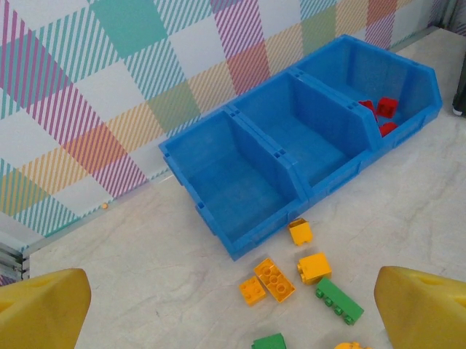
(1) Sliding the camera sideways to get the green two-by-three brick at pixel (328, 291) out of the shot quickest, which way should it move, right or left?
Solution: Left
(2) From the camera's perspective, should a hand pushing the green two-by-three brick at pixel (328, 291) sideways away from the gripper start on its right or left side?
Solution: Left
